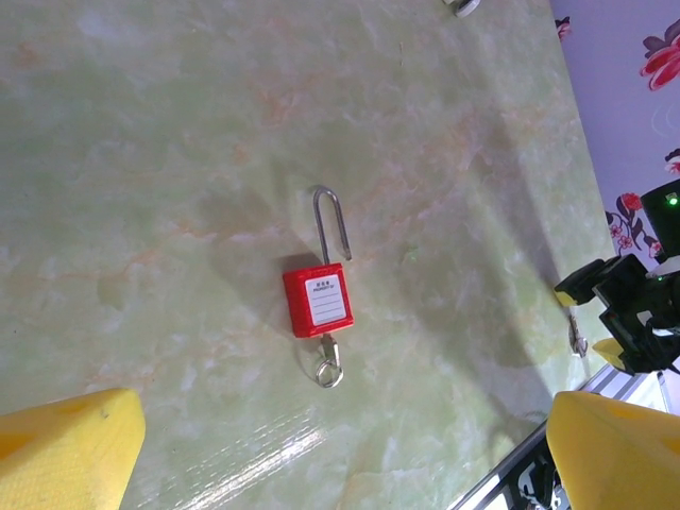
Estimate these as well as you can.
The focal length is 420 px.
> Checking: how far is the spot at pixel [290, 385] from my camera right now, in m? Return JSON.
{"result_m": 0.280}
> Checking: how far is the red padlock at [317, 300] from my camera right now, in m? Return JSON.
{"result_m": 0.278}
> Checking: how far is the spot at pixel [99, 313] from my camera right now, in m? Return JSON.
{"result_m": 0.222}
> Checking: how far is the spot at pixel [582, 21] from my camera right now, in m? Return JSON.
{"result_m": 0.625}
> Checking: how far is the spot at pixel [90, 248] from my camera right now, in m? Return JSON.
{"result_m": 0.224}
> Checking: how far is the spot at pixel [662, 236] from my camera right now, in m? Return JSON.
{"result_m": 0.350}
